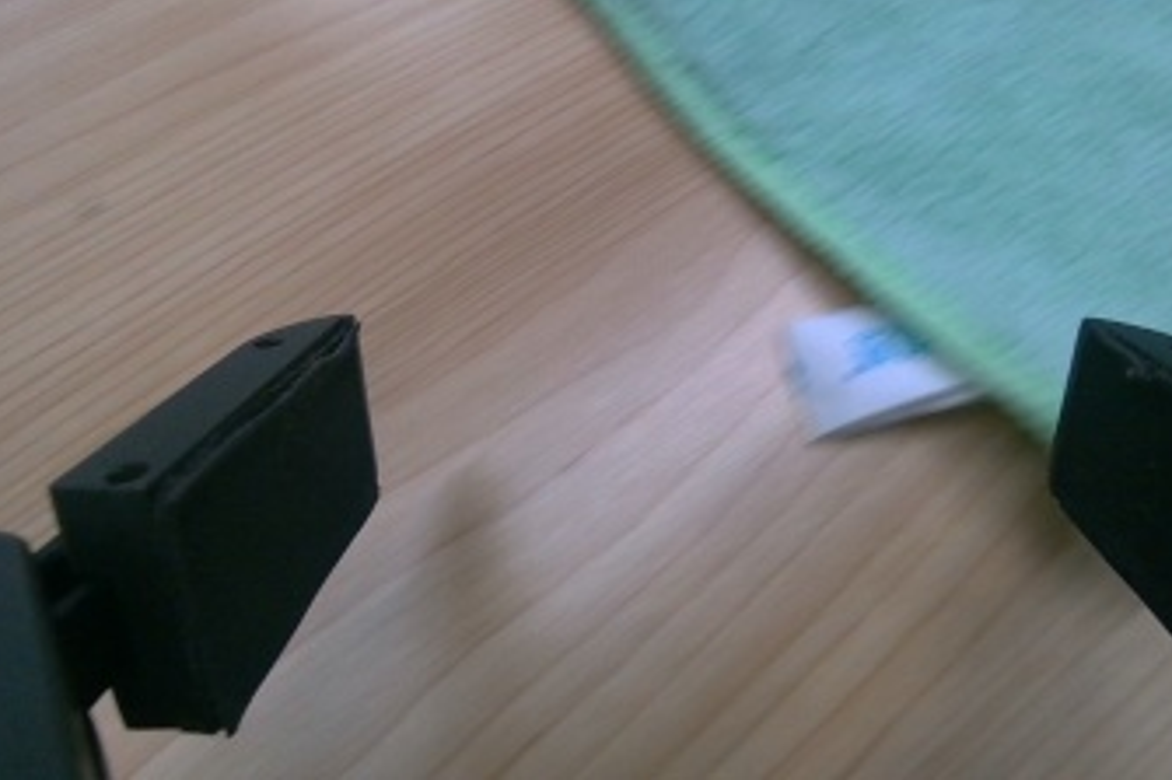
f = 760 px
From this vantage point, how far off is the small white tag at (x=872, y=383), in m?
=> 0.123
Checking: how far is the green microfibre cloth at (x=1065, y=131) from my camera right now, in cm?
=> 14.3
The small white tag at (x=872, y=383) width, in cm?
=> 2.3
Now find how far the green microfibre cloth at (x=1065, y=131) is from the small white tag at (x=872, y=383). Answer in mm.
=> 66
